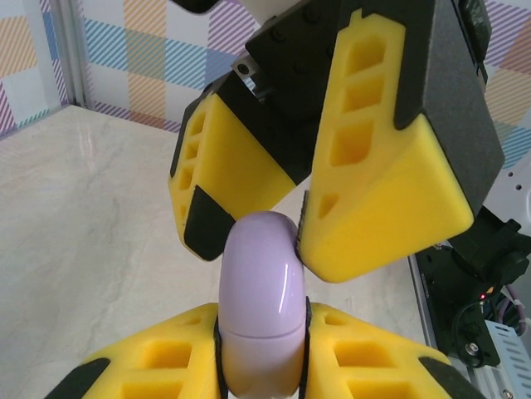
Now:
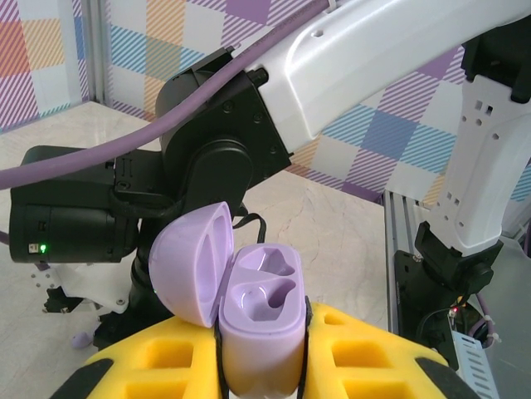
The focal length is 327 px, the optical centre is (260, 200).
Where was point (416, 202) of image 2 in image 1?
hidden
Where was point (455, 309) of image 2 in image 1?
[483, 296]
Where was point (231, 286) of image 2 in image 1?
moved
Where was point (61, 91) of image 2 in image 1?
[38, 97]
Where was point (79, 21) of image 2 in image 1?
[48, 17]
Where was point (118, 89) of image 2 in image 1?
[99, 89]
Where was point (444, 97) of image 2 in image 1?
hidden
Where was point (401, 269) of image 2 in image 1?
[423, 260]
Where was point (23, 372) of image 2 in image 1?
out of view
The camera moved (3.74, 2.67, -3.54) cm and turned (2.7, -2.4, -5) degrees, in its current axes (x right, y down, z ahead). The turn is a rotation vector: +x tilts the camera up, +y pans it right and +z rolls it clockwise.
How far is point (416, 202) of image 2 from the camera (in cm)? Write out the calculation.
Same point in image 1: hidden, so can't triangulate
Estimated depth ≈ 73.2 cm
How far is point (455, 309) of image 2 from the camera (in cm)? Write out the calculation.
Same point in image 1: (483, 296)
Lens distortion: small
Without the rotation = (483, 296) rotated by (-2.7, 2.4, 5) degrees = (497, 337)
Parallax in x = 497 - 455 = 42 px
Pixels from centre = 497 - 260 = 237 px
Depth = (focal length · move right - pixels from centre · move ahead) / parallax = (327 · 3.74 - 237 · (-3.54)) / 42 = (1222.98 - (-838.98)) / 42 = 2061.96 / 42 = 49.1 cm
